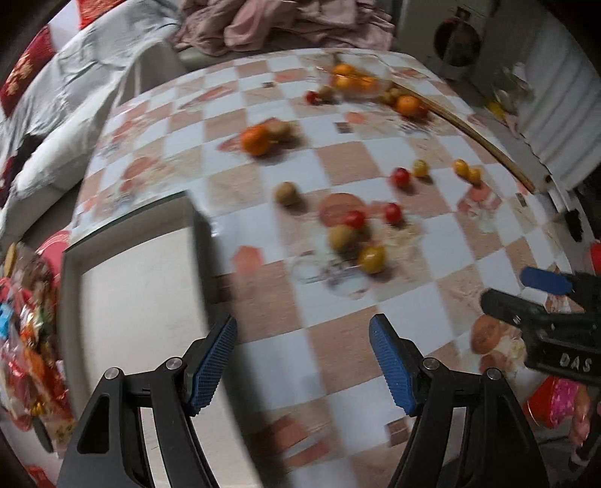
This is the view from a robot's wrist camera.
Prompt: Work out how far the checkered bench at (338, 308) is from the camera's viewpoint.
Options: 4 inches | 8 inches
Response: 8 inches

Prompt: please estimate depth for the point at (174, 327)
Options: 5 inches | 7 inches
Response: 7 inches

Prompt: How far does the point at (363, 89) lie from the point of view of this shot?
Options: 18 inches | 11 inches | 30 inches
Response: 11 inches

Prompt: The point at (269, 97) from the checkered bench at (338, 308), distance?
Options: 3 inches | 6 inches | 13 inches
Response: 13 inches

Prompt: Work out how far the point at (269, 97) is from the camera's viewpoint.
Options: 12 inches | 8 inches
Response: 12 inches

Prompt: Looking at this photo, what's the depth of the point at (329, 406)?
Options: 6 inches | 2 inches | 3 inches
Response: 6 inches

